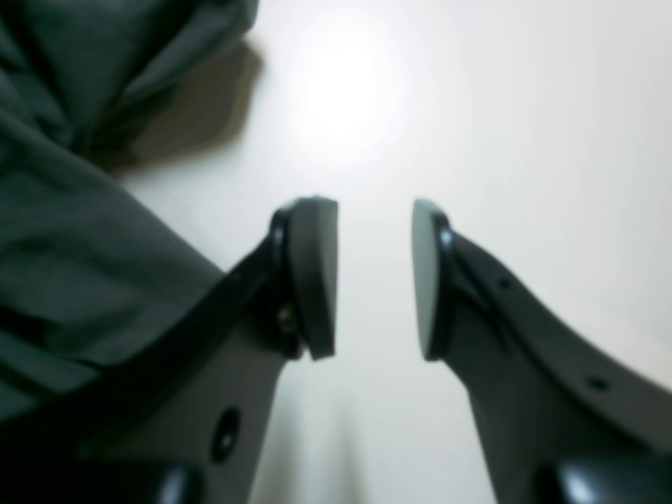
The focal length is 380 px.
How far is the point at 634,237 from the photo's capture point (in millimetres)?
232

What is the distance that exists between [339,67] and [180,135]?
0.316 ft

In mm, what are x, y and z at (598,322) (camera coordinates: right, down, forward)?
(162, 44, 222)

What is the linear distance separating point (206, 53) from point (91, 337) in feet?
0.470

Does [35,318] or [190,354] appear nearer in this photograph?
[190,354]

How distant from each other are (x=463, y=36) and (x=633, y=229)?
16.7 centimetres

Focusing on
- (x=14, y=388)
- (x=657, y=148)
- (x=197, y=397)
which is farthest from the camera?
(x=657, y=148)

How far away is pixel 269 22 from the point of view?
22.5 cm

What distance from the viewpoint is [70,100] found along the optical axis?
0.636ft

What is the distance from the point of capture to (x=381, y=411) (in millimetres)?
205

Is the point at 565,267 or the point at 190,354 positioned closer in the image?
the point at 190,354

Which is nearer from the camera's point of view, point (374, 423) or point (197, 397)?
point (197, 397)

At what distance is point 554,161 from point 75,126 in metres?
0.267

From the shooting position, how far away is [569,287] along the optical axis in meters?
0.223

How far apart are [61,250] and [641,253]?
327 millimetres

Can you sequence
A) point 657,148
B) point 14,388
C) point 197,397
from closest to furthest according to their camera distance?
point 197,397 < point 14,388 < point 657,148

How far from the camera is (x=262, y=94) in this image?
218 millimetres

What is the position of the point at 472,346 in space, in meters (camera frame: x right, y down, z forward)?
(0.029, 0.020, 0.079)

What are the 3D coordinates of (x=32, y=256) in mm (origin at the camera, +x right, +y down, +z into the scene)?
(-135, 2, 185)

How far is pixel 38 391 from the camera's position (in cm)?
17.4

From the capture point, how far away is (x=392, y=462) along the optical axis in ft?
0.666

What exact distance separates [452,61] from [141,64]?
0.567ft

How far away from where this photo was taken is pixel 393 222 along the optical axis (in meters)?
0.217
